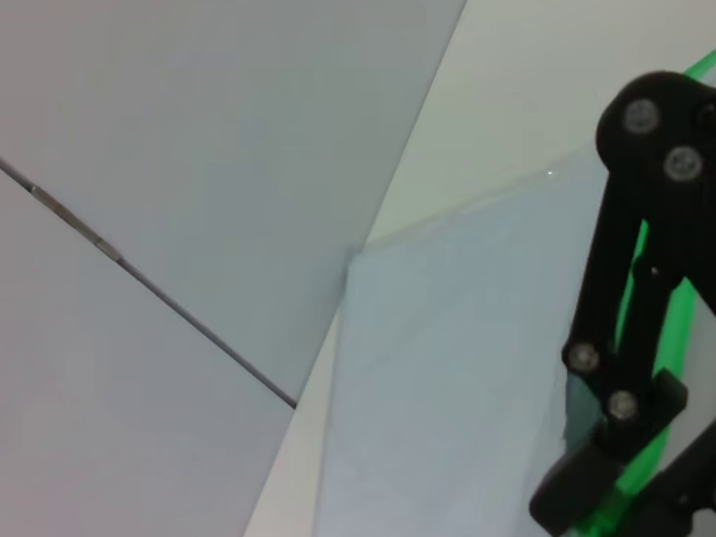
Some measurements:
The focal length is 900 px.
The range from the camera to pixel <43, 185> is 0.357m.
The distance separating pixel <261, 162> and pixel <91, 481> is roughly 0.172m.
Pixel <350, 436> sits 0.417m from the camera.
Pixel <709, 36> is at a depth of 0.434m.
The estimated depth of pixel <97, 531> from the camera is 0.368m.
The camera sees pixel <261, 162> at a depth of 0.449m.
